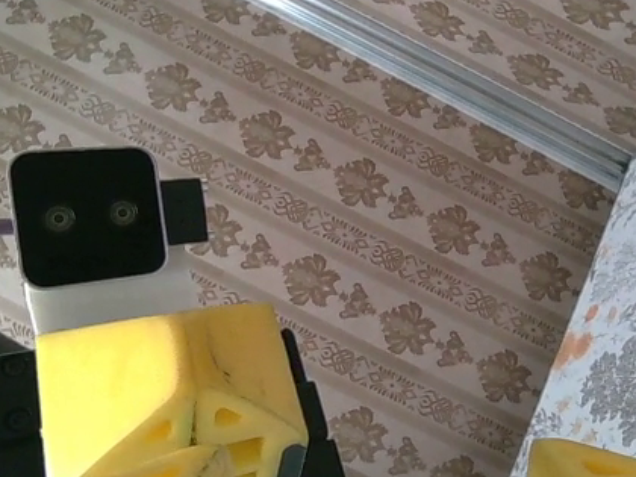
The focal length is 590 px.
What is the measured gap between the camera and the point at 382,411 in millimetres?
713

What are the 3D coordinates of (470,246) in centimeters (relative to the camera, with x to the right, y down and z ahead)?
(19.9, 1.0, 75.9)

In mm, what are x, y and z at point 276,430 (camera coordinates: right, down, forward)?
(-8, 39, 119)

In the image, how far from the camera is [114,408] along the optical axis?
0.353 feet

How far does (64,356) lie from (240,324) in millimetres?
33

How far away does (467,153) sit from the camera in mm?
784

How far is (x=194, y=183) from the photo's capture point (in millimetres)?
205

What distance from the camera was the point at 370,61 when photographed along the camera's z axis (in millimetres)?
800

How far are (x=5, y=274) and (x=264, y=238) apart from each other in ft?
0.99

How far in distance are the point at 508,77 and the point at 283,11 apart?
0.31 m

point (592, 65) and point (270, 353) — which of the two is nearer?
point (270, 353)

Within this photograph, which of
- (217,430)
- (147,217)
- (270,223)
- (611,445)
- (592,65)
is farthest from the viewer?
(270,223)

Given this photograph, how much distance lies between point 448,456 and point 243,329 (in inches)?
25.89

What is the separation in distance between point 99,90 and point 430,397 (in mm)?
570

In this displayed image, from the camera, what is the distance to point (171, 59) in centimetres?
79.3

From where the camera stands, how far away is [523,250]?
760mm

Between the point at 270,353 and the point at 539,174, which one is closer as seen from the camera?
the point at 270,353

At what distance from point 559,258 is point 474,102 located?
0.24m

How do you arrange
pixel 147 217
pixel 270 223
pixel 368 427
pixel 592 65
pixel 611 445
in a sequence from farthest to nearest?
pixel 270 223
pixel 368 427
pixel 592 65
pixel 611 445
pixel 147 217

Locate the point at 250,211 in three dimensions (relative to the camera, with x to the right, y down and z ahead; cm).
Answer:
(-8.3, -3.4, 75.8)

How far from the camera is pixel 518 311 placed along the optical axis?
744 millimetres

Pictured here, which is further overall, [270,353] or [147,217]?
[147,217]

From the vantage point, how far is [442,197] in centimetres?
77.0
